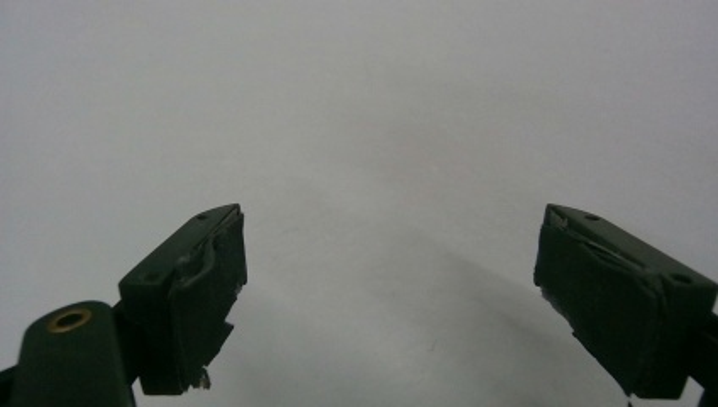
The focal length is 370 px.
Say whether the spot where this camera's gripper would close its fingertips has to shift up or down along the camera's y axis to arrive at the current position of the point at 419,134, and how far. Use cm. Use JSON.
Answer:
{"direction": "up", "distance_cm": 3.6}

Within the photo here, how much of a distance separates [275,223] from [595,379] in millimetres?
126

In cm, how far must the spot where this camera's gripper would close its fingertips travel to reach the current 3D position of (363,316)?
4.1

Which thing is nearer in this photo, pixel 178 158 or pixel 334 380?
pixel 334 380

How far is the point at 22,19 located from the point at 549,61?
0.351 meters

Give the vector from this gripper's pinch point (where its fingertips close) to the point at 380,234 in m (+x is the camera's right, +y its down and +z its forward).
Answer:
(0.000, 0.006, 0.033)

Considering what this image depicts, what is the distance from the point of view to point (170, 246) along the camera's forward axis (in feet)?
0.249

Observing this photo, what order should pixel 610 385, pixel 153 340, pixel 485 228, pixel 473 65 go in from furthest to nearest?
pixel 473 65
pixel 485 228
pixel 610 385
pixel 153 340

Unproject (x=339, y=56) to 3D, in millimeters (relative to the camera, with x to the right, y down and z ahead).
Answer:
(-10, -76, 191)

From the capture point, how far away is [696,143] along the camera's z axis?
138mm

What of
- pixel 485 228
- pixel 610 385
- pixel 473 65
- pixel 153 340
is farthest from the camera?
pixel 473 65

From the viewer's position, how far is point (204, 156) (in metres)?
0.180

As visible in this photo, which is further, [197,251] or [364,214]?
[364,214]

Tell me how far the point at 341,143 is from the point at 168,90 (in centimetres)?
11.2

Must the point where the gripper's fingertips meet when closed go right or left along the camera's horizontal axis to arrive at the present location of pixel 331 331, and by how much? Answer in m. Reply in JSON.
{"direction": "left", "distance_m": 0.019}

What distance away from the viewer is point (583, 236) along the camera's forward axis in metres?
0.076

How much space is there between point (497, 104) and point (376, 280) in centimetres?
9.3

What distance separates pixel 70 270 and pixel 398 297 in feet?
0.493

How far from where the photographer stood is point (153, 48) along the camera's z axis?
225 millimetres

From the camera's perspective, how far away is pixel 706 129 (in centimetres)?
14.0

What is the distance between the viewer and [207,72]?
20.6cm

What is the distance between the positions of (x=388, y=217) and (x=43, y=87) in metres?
0.238

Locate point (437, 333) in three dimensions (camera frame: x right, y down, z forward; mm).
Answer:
(27, 45, 127)

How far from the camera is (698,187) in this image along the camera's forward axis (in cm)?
13.1

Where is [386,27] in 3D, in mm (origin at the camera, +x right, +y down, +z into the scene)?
(15, -92, 194)

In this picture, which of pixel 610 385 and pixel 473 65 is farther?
pixel 473 65

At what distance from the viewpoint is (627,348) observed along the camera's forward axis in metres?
0.065
